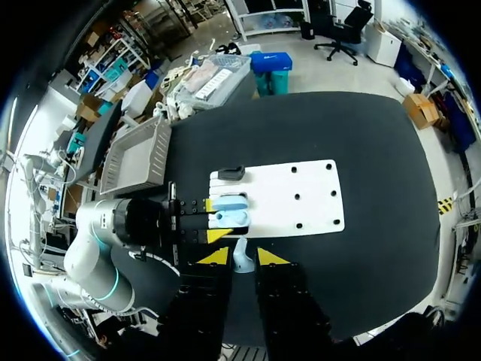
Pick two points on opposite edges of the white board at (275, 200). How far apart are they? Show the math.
Physical span: about 15.7 cm
Opposite edges: (272, 164), (279, 236)
Apparent span = sqrt((279 - 272)^2 + (236 - 164)^2) = 72 px
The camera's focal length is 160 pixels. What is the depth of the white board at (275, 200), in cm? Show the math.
Distance from the camera = focal length * physical span / apparent span = 160 * 15.7 / 72 = 34.9 cm
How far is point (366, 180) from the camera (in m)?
0.29
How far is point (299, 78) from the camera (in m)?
1.37
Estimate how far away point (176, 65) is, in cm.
225.5
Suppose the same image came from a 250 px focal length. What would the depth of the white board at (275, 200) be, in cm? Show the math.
Distance from the camera = focal length * physical span / apparent span = 250 * 15.7 / 72 = 54.5 cm
